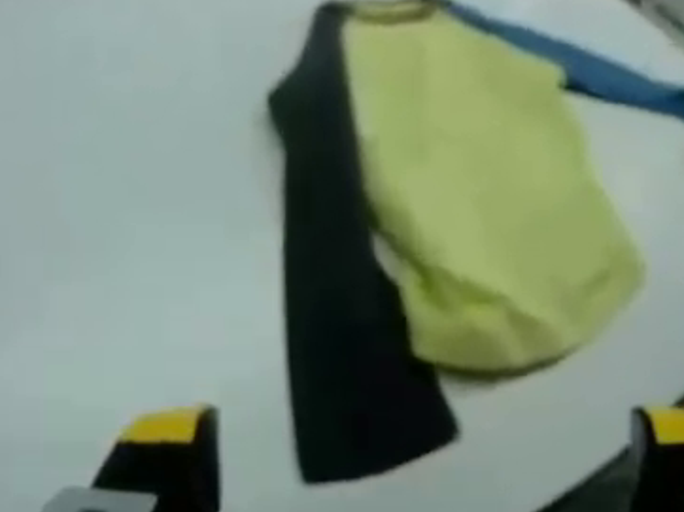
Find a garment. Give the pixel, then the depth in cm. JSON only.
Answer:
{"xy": [454, 189], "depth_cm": 26.2}

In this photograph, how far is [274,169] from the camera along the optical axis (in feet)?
0.923

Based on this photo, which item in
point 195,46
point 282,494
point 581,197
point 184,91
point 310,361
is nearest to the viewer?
point 282,494

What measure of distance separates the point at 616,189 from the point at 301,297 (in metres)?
0.292

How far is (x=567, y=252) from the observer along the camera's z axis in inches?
9.73

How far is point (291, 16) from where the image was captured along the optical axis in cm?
39.6

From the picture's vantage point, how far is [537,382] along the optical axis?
213 mm

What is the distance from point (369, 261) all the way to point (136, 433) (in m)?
0.167

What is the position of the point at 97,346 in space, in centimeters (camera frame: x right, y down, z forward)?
(-15.2, 5.5, 20.8)

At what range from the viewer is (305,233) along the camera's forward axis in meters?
0.249

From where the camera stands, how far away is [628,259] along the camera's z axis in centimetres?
25.4

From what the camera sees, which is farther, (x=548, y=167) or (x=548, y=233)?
(x=548, y=167)

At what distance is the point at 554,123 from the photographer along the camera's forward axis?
1.045 feet

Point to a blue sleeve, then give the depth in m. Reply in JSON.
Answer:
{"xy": [596, 67], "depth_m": 0.412}

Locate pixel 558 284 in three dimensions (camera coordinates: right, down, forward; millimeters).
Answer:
(138, 19, 232)

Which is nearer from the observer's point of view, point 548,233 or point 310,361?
point 310,361

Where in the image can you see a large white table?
(29,218)

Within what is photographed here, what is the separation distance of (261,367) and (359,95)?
0.223 m

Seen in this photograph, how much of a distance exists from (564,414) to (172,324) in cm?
23.9

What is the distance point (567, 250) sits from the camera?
0.248 metres
